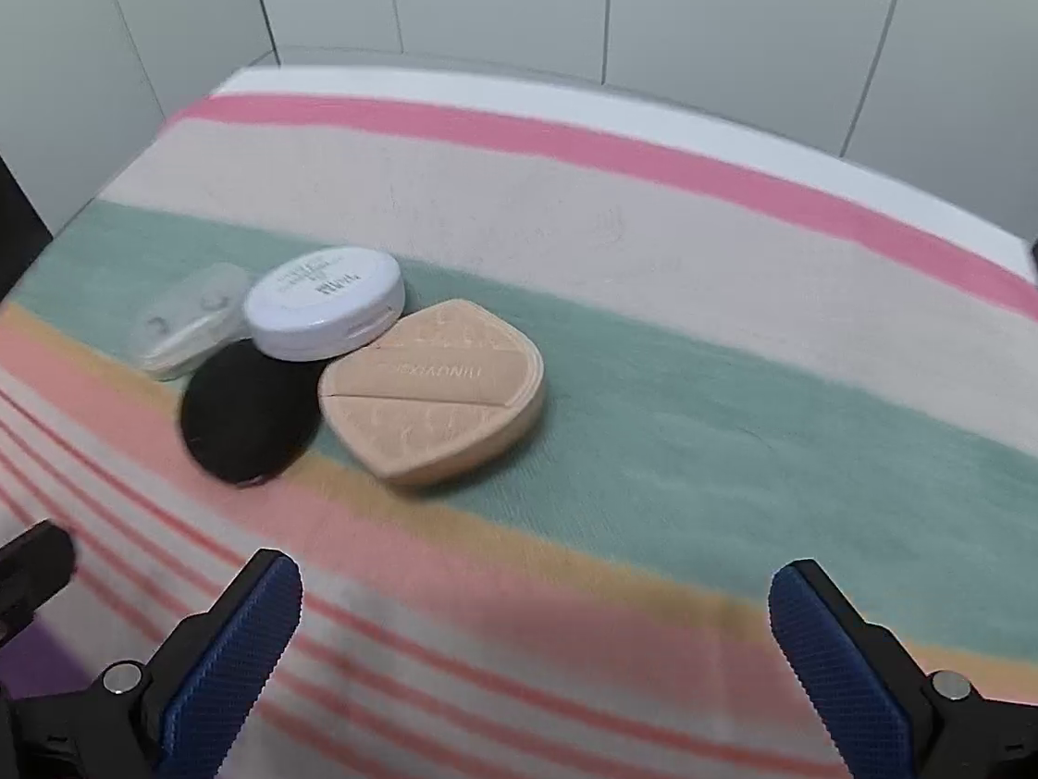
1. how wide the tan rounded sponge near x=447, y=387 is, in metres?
0.060 metres
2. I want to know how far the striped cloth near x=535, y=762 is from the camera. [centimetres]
12.5 centimetres
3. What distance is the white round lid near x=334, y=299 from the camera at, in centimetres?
17.2 centimetres
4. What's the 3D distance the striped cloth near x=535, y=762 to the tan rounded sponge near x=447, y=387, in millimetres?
106 millimetres
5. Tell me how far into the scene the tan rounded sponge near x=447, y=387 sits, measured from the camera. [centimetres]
16.0 centimetres
